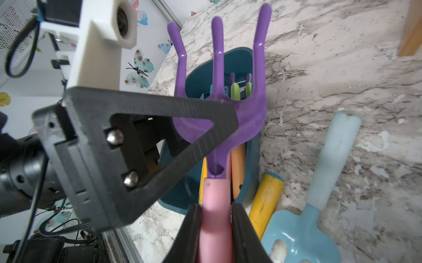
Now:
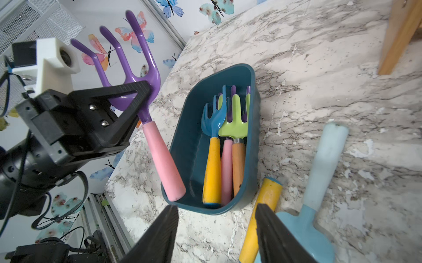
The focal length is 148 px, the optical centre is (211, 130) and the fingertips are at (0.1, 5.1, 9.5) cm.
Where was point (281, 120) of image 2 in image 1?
[283, 109]
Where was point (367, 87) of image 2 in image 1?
[385, 71]
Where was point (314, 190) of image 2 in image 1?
[319, 188]
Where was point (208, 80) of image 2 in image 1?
[205, 65]
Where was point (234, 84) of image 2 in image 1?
[233, 71]
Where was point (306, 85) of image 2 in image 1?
[313, 70]
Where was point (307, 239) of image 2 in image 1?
[309, 240]
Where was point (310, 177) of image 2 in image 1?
[315, 173]
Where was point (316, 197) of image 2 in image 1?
[321, 195]
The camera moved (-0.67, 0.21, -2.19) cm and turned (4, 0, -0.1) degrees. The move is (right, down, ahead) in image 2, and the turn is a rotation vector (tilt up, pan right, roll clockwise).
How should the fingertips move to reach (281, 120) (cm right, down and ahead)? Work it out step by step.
Same point in image 1: (283, 109)
Lens distortion: small
Corrected for the turn = (283, 109) rotated by (-4, 0, 0.1) degrees = (282, 120)
Disparity in x = 282 - 281 = 1 px, too small to triangulate
Depth ≈ 25.1 cm
Right of the camera ≈ 11.7 cm
Down from the camera ≈ -1.5 cm
Offset = (right, down, depth) - fingertips = (11.7, -1.5, 25.1) - (0.1, 5.1, 9.5) = (11.6, -6.6, 15.6) cm
Between the fingers? no
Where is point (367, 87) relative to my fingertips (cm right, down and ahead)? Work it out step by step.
Same point in image 1: (385, 71)
Lens distortion: small
Corrected for the turn = (385, 71) rotated by (-4, 0, 0.1) degrees = (381, 83)
Disparity in x = 381 - 367 = 14 px
Pixels from centre = 381 - 211 = 170 px
Depth = (focal length * move right - pixels from centre * move ahead) / disparity = (148 * (-0.67) - 170 * (-2.19)) / 14 = (-99.16 - (-372.3)) / 14 = 273.14 / 14 = 19.5 cm
Right of the camera ≈ 20.6 cm
Down from the camera ≈ -5.3 cm
Offset = (right, down, depth) - fingertips = (20.6, -5.3, 19.5) - (0.1, 5.1, 9.5) = (20.5, -10.4, 10.0) cm
Between the fingers? no
